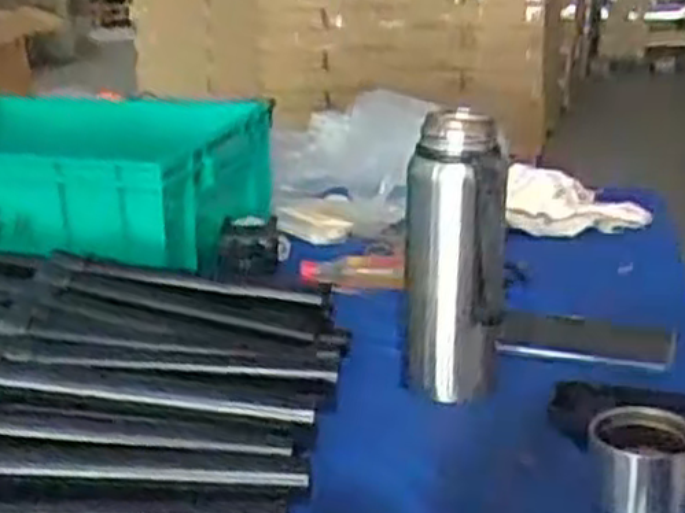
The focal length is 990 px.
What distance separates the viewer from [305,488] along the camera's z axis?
2.038ft

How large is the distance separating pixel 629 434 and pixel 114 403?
340mm

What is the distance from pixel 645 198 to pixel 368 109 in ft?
1.278

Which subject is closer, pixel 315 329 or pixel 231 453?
pixel 231 453

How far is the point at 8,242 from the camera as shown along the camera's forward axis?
1017 millimetres

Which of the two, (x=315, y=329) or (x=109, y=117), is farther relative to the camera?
(x=109, y=117)

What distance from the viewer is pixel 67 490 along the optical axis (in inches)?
24.08

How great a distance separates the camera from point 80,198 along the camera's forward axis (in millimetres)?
972

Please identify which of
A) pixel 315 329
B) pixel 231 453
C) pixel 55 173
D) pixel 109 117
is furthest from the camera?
pixel 109 117

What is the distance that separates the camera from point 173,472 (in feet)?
2.036

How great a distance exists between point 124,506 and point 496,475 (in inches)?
9.97

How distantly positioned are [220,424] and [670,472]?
278 millimetres

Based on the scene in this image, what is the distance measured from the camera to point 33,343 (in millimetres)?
701

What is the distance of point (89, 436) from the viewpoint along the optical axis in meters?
0.641

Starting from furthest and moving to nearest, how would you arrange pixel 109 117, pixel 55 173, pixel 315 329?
1. pixel 109 117
2. pixel 55 173
3. pixel 315 329

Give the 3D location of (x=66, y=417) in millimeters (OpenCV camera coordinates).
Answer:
(-186, 108, 649)

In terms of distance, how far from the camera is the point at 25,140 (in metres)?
1.318

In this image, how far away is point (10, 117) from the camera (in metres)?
1.302

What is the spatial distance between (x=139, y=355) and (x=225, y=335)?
0.091 m

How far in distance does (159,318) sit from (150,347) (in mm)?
69

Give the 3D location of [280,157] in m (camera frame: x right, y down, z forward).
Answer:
(-0.091, -0.143, 1.413)

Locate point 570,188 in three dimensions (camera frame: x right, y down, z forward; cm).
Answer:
(27.2, -8.2, 123.3)

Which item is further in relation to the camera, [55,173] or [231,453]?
[55,173]
